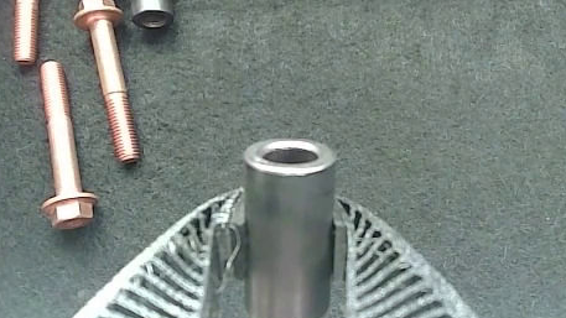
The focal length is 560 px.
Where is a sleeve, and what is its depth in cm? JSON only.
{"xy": [290, 260], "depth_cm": 11.4}
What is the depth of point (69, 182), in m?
0.232
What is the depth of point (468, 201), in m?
0.225
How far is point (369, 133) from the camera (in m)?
0.238
